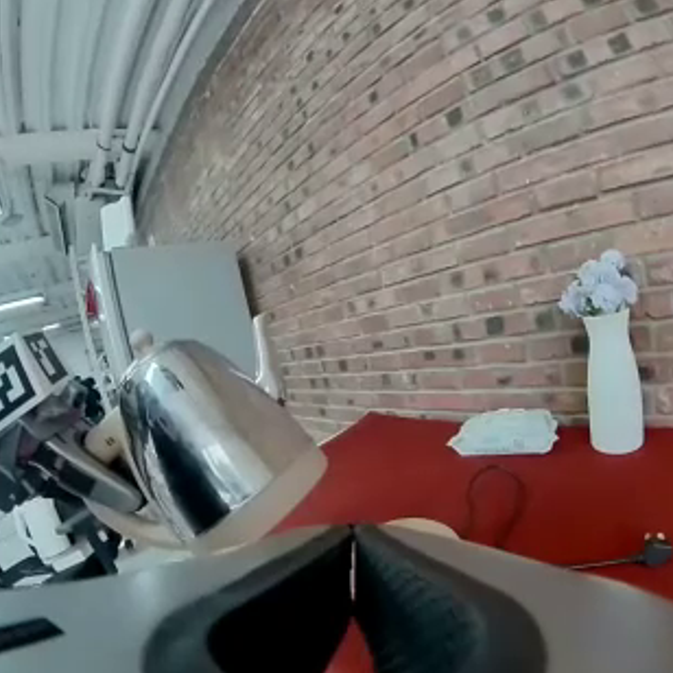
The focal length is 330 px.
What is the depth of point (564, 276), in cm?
56.6
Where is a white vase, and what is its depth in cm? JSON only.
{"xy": [612, 383], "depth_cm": 46.3}
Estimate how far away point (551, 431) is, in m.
0.56
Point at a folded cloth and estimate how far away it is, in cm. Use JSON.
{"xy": [503, 433], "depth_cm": 59.6}
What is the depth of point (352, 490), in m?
0.62
